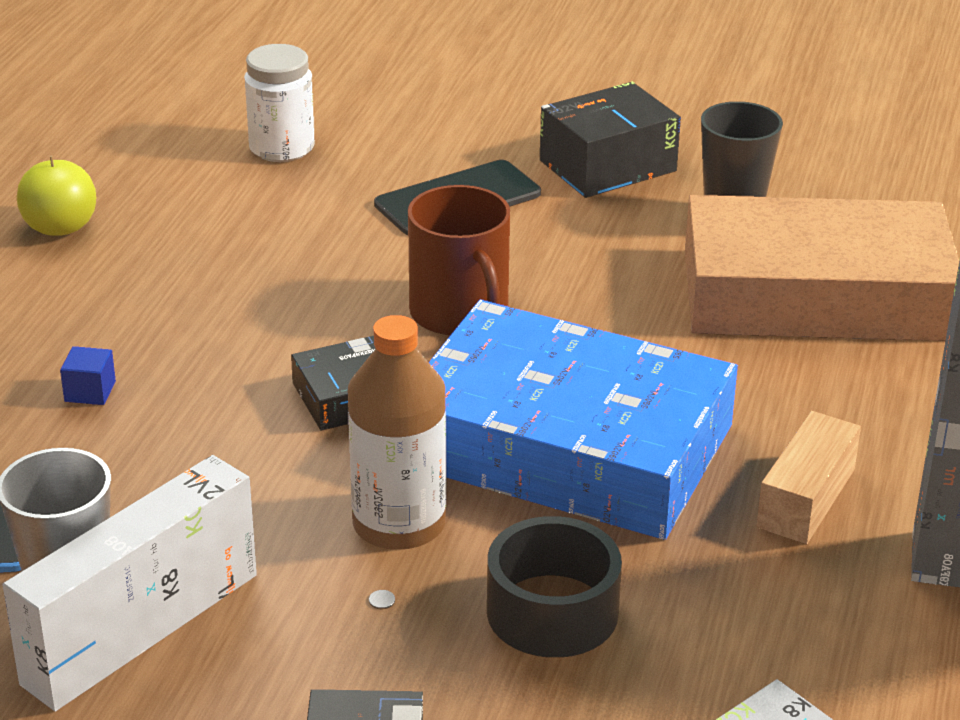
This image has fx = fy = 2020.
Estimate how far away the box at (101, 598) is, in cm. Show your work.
True size: about 18.9 cm
Endpoints: (15, 656), (250, 499)
Apparent size = sqrt((250 - 15)^2 + (656 - 499)^2) = 283 px
Depth = focal length * true size / apparent size = 2020 * 18.9 / 283 = 134.9 cm
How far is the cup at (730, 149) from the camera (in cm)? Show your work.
True size: about 6.5 cm
Endpoints: (702, 149), (777, 149)
Apparent size = 777 - 702 = 75 px
Depth = focal length * true size / apparent size = 2020 * 6.5 / 75 = 175.1 cm
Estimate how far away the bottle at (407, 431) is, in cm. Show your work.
True size: about 6.6 cm
Endpoints: (349, 433), (444, 431)
Apparent size = sqrt((444 - 349)^2 + (433 - 431)^2) = 95 px
Depth = focal length * true size / apparent size = 2020 * 6.6 / 95 = 140.3 cm
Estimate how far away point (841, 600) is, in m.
1.411
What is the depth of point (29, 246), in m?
1.783
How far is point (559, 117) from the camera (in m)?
1.863
